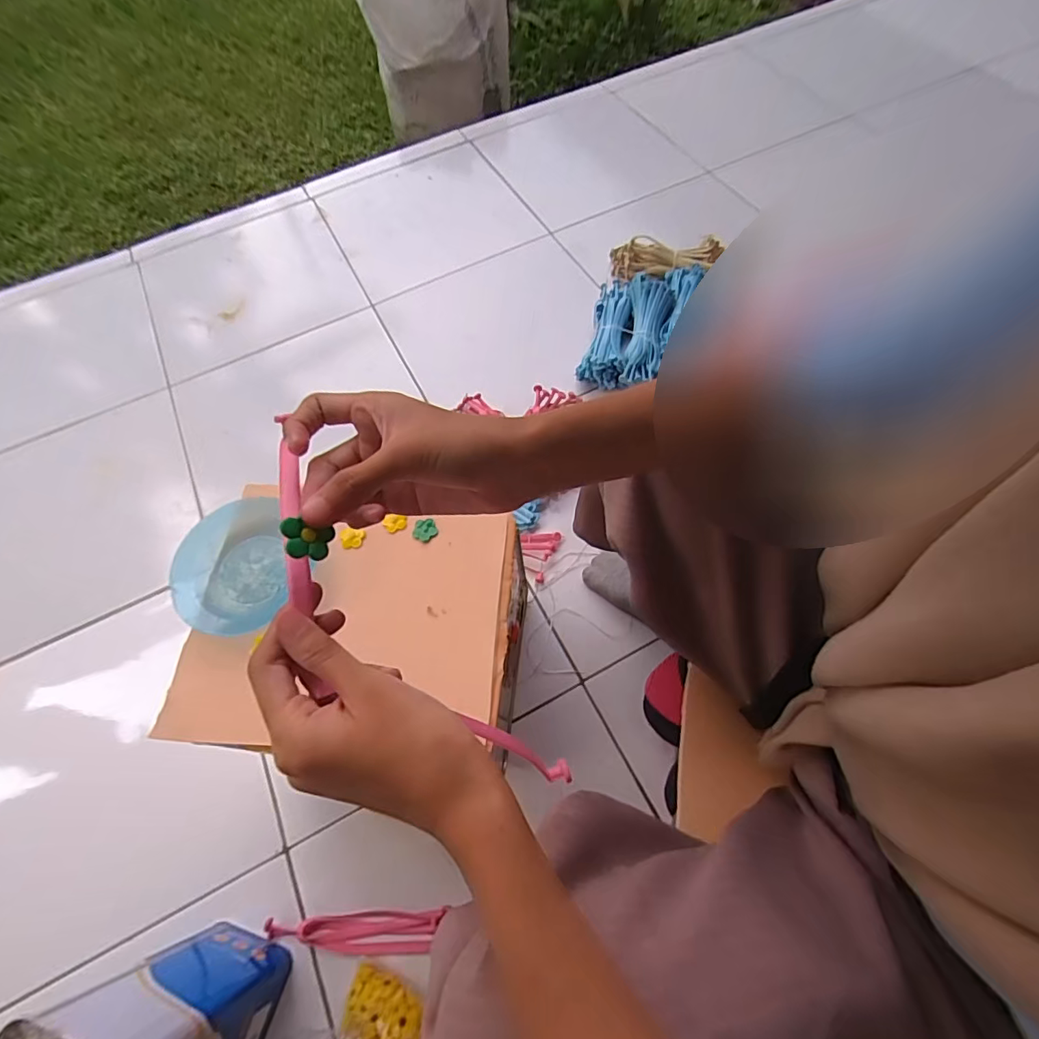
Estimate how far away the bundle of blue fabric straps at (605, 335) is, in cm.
87.0
